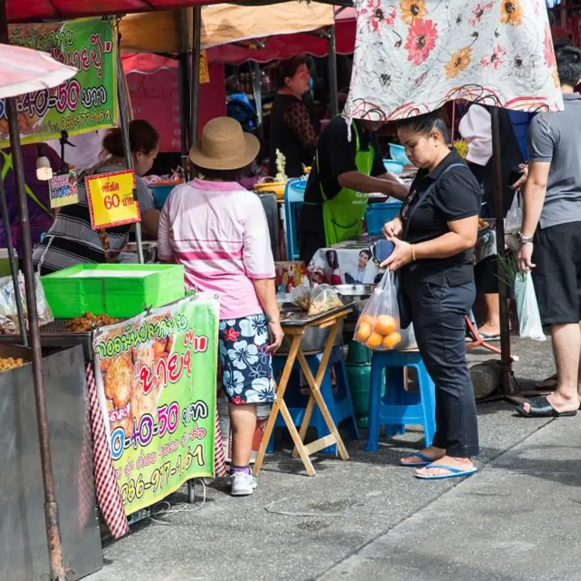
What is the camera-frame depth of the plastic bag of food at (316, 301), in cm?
778.9
